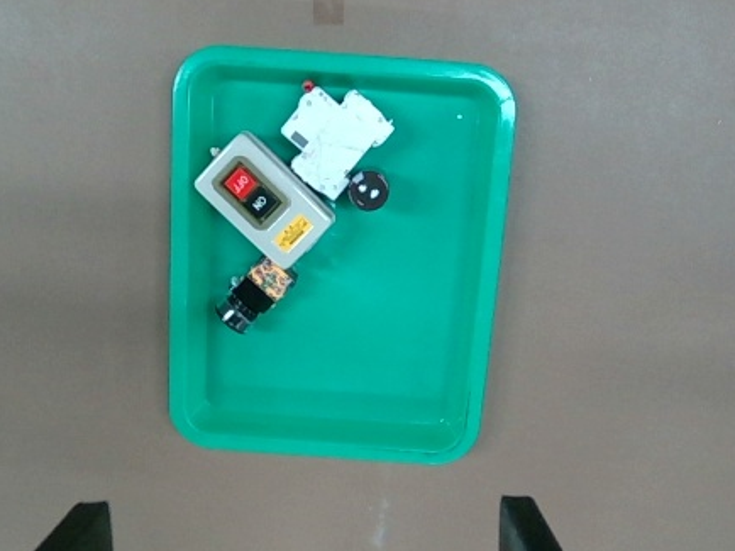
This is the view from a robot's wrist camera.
Give the end-effector-frame move to the small dark round cap near (370, 189), all three parts. Tell me briefly. Answer: 2.4 cm right, 8.9 cm up and 33.8 cm forward.
Which way is the green tray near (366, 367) from the gripper, left or right? Tell me briefly. Answer: Looks like right.
Find the distance between the green tray and the camera. Tell me briefly. Answer: Maybe 57.5 cm.
